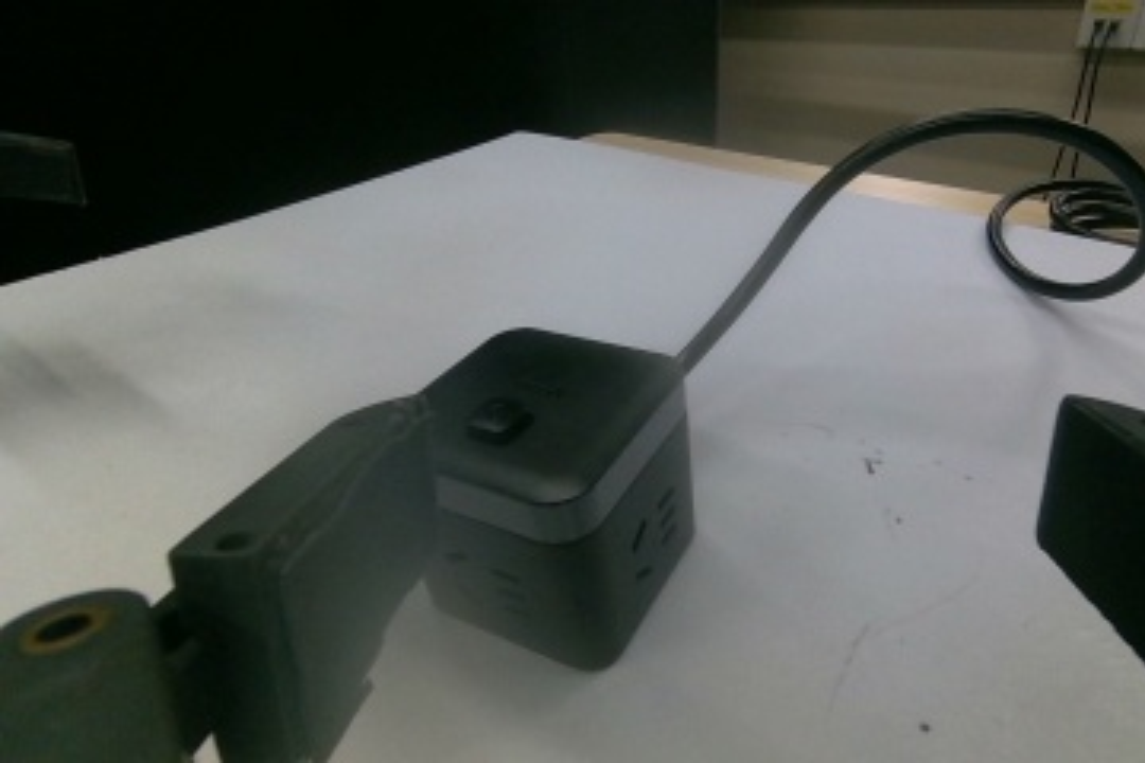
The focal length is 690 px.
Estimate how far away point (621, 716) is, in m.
0.156
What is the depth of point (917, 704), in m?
0.154
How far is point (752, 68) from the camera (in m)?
1.484
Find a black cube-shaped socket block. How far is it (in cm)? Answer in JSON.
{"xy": [558, 433], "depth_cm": 15.1}
